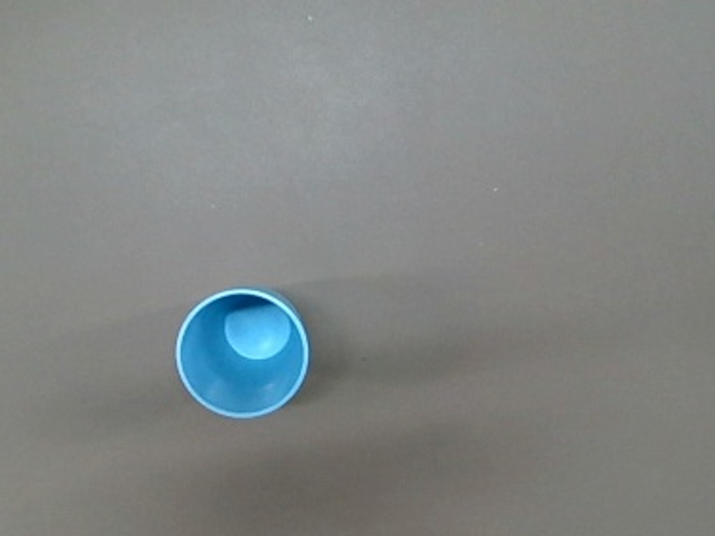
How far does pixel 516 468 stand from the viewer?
0.57m

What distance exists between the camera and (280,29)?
524mm

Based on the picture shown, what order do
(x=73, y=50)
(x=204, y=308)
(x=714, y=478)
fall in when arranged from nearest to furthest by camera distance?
(x=204, y=308) < (x=73, y=50) < (x=714, y=478)

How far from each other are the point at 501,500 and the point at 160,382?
279 millimetres

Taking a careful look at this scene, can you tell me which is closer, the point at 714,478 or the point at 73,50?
the point at 73,50

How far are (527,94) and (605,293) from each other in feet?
0.51

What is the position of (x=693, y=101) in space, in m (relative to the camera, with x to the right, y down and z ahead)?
(0.238, -0.117, 0.545)

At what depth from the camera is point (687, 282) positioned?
558 mm

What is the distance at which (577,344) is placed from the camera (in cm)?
55.9

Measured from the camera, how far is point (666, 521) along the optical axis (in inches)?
22.73

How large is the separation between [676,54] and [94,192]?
42.5 cm

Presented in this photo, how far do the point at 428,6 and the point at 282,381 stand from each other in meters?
0.28

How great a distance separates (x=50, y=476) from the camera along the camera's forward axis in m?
0.55

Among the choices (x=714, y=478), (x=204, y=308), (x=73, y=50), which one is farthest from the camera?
(x=714, y=478)

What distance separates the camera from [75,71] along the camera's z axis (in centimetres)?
52.0

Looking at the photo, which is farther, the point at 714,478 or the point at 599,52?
the point at 714,478

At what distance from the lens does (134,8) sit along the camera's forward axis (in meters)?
0.52

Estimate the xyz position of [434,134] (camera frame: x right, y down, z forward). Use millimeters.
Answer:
(54, -94, 538)

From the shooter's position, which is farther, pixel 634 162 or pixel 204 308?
pixel 634 162

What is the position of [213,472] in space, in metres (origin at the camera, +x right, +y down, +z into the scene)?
(-0.111, 0.159, 0.556)

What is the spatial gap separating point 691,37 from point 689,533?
0.38 meters

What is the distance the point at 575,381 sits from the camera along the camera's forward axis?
0.56m

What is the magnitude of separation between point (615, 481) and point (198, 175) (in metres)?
0.39
